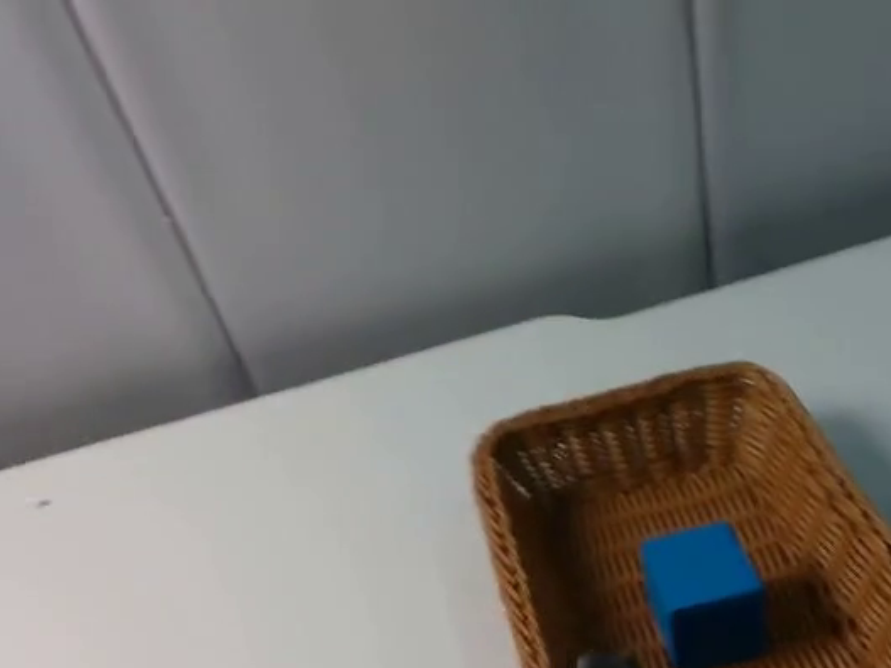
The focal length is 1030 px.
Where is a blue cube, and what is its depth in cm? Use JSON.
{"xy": [700, 592], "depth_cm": 51.5}
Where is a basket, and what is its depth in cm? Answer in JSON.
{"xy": [506, 542], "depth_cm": 56.2}
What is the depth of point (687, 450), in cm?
65.8
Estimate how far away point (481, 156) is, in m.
0.783
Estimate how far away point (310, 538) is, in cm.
68.4
